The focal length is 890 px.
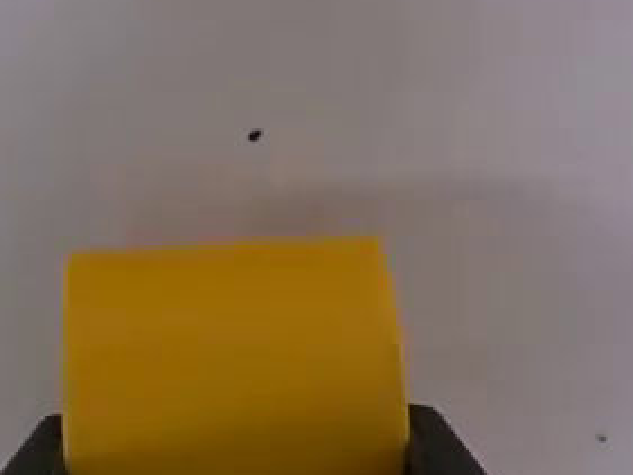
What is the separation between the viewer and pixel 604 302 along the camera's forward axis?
0.12m

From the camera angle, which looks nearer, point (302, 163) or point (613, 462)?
point (302, 163)

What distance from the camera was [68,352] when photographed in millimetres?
83

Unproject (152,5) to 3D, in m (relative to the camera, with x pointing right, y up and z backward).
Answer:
(-0.019, 0.026, -0.097)

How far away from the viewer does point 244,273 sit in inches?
3.47

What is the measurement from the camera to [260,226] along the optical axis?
110 mm

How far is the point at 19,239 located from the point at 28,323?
12 mm

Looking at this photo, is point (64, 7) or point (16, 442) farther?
point (16, 442)

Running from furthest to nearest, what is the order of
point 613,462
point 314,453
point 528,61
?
point 613,462 > point 528,61 > point 314,453

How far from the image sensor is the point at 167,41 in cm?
9.9

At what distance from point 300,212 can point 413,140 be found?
0.02m

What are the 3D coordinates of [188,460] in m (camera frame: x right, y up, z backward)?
(-0.012, -0.020, -0.082)

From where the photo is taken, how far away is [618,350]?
0.413 feet

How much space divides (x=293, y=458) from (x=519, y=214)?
0.05 metres

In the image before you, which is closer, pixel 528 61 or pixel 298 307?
pixel 298 307

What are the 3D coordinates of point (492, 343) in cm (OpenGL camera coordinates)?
(2.3, -1.4, -12.2)

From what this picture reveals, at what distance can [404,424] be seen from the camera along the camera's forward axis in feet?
0.28

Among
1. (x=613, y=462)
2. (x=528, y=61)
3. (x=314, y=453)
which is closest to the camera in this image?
(x=314, y=453)

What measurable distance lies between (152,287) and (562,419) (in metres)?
0.07

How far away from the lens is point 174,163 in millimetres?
105

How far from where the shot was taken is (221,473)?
8.3 centimetres

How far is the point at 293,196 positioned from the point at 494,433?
46 millimetres
